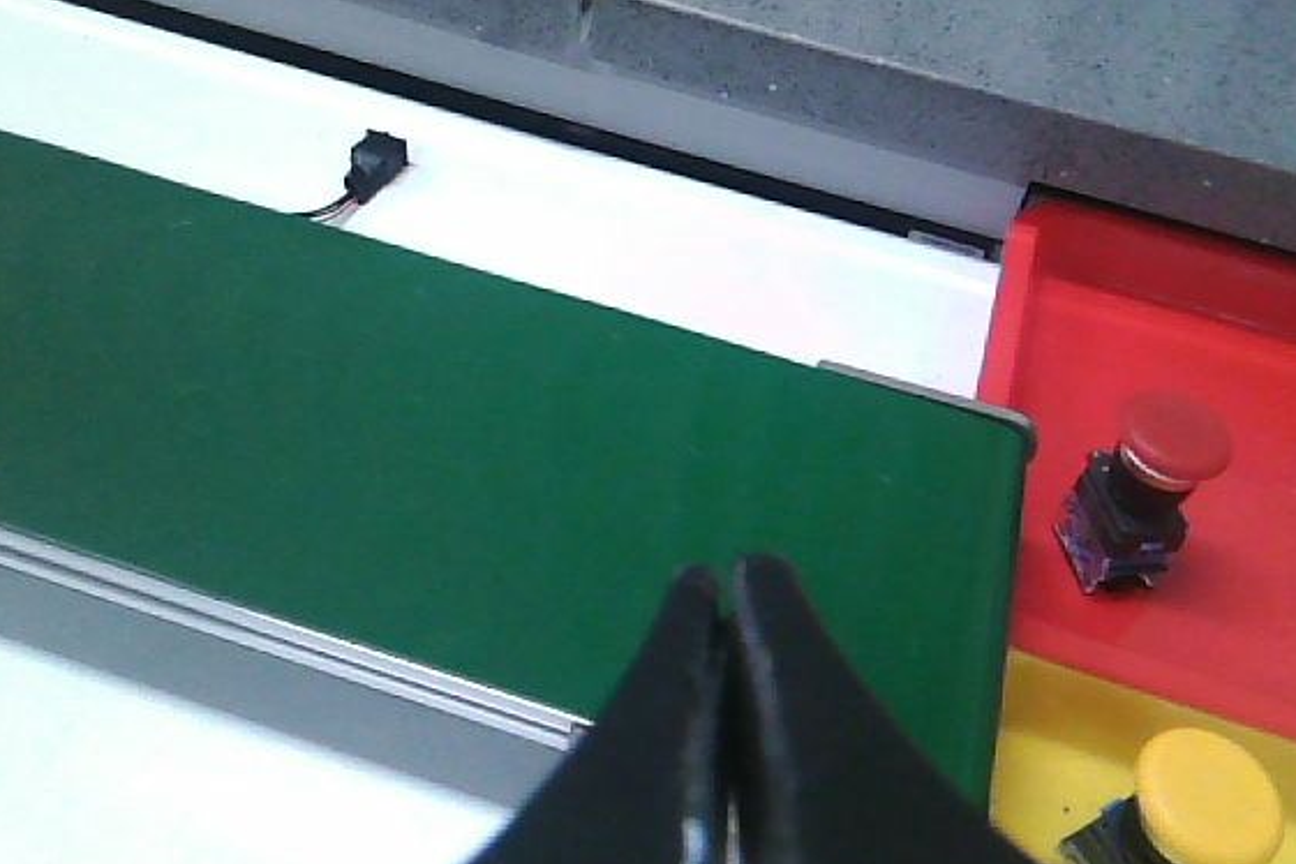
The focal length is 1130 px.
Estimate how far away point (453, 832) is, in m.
0.34
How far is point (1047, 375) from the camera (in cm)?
51.1
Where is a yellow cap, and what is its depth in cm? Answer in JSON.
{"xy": [1207, 800], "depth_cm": 29.6}
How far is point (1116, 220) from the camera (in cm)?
52.9
